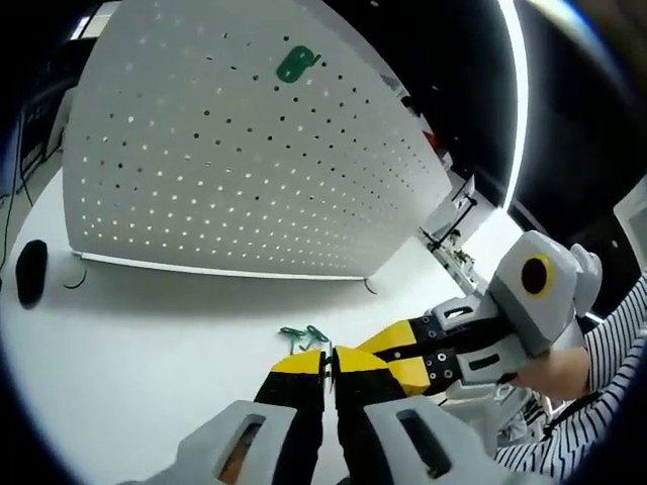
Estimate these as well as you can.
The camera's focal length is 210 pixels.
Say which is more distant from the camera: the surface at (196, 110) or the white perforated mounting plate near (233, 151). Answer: white perforated mounting plate near (233, 151)
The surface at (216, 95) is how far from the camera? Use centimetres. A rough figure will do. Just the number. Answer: 14
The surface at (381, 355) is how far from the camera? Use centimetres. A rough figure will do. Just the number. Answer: 11
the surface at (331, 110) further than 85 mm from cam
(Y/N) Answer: Y
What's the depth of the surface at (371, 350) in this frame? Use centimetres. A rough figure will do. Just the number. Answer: 12
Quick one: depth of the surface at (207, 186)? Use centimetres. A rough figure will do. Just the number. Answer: 21
